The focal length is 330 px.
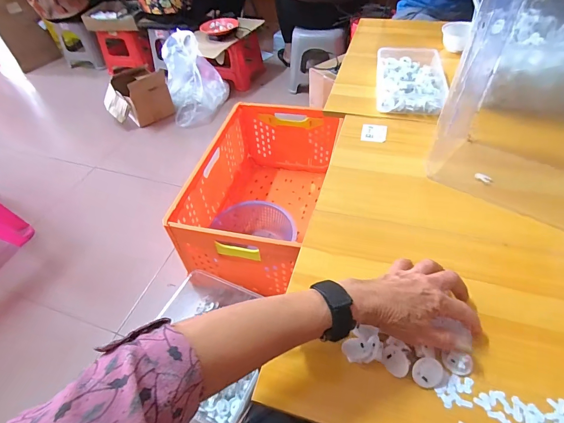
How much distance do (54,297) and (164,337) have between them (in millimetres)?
1250

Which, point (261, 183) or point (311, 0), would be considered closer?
point (261, 183)

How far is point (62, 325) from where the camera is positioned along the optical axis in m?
1.292

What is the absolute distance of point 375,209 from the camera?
592 millimetres

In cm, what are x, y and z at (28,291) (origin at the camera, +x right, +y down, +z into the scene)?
(-86.3, 27.2, 112.6)

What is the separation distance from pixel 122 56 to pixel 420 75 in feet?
6.213

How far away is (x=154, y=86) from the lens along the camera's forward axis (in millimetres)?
1766

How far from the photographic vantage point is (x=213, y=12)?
6.841ft

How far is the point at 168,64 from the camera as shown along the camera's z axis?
1591mm

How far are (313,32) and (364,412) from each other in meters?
1.669

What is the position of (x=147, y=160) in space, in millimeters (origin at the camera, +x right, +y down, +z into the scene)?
(-727, -276, 1784)

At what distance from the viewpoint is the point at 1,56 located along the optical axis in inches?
83.88

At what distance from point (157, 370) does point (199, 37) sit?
1794 mm

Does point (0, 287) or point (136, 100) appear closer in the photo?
point (0, 287)

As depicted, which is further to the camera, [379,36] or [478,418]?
[379,36]

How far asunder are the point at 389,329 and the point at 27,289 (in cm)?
125.7

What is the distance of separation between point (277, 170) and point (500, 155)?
874 millimetres

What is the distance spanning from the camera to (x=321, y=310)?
32.3 cm

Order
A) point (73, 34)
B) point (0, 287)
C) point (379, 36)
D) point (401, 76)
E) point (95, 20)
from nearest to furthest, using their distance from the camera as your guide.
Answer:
point (401, 76)
point (0, 287)
point (379, 36)
point (95, 20)
point (73, 34)

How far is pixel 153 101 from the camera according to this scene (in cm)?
174.9

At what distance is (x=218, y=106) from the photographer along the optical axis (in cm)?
173.7

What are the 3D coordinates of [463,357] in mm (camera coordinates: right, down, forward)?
(204, 165, 372)

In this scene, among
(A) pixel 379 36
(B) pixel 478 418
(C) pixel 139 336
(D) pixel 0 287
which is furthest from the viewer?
(A) pixel 379 36
